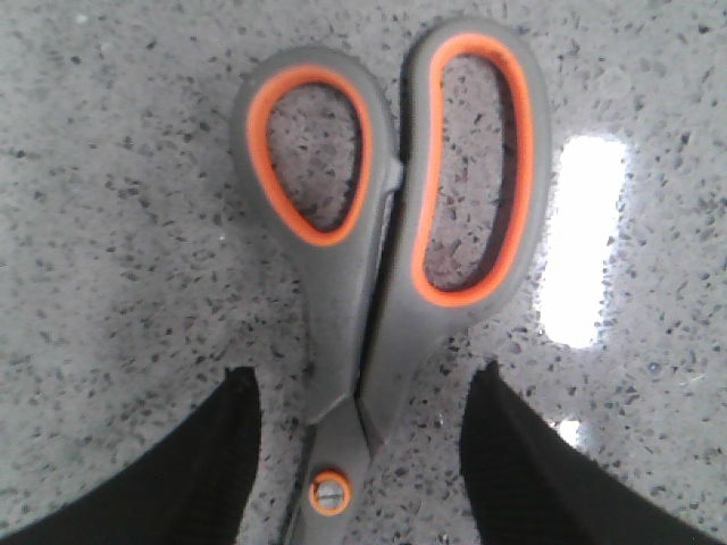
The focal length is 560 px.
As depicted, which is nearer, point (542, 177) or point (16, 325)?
point (542, 177)

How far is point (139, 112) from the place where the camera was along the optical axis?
5.74 inches

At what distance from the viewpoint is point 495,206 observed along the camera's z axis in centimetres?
14.0

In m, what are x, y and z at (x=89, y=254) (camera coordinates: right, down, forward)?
(-0.073, 0.001, 0.149)

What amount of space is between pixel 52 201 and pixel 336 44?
85 millimetres

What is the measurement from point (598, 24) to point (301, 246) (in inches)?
3.52

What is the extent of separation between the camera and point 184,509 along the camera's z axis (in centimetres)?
6.7

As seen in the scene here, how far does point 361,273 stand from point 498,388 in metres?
0.05

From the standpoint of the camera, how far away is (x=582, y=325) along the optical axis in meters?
0.14

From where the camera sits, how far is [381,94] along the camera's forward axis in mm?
134

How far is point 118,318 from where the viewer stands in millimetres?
150

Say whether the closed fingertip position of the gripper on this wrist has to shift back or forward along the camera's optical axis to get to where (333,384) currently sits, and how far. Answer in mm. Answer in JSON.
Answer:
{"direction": "forward", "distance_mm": 22}

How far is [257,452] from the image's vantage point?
109mm

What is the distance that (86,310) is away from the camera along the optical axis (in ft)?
0.49

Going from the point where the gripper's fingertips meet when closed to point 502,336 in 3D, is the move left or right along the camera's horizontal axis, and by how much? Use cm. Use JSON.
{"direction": "right", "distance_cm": 3.5}

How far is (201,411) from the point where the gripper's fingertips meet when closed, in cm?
3.6

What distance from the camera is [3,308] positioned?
0.15m

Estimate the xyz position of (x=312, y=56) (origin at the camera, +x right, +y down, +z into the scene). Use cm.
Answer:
(-1.2, -4.6, 13.4)

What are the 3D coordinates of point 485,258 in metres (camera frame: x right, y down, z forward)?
(0.030, 0.002, 0.141)

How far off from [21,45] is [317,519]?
145 millimetres

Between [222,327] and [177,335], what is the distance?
12 mm

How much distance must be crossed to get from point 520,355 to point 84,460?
0.12 metres

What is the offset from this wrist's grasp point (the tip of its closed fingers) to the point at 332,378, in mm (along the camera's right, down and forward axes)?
(-8, -1, 22)
